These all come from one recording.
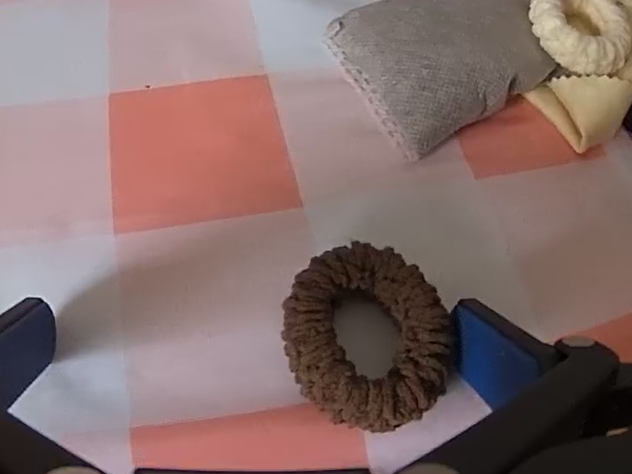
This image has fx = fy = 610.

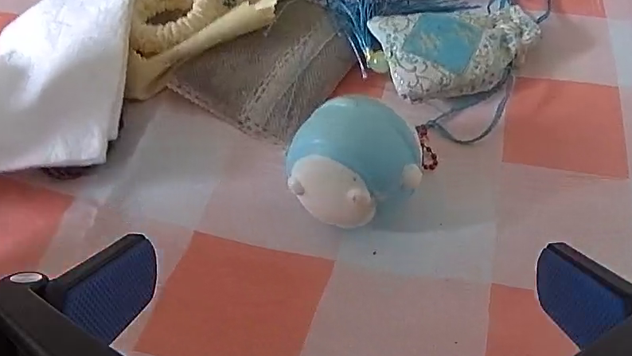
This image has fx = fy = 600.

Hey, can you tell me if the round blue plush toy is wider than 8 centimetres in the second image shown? Nope.
